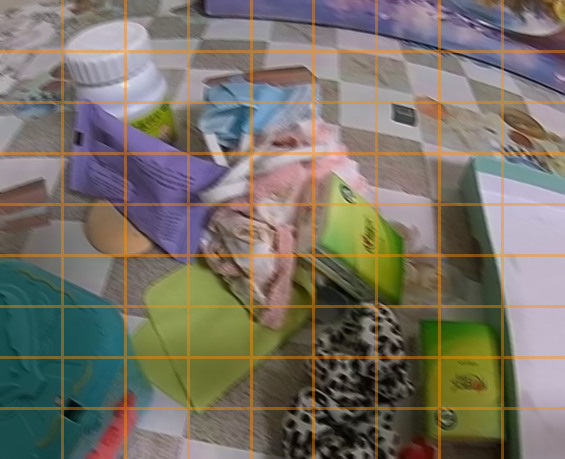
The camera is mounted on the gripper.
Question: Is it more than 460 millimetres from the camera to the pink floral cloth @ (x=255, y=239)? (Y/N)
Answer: N.

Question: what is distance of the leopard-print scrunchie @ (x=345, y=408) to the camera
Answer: 187 millimetres.

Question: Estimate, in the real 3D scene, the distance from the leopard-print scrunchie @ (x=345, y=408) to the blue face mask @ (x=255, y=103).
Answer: 171 millimetres.

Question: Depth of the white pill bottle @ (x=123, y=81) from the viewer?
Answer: 235 millimetres.

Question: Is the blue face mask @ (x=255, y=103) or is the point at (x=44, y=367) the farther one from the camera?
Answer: The blue face mask @ (x=255, y=103).

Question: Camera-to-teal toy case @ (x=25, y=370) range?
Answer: 123 millimetres.

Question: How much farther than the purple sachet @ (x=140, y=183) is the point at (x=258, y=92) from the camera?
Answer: 36 millimetres.

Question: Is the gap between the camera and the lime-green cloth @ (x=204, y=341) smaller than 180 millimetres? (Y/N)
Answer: N.

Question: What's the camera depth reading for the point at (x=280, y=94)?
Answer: 278 millimetres.

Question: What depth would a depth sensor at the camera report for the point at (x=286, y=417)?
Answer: 189 millimetres.

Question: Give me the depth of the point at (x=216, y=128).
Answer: 229 millimetres.

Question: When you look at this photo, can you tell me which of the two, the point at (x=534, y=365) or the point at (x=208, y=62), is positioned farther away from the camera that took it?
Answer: The point at (x=208, y=62).

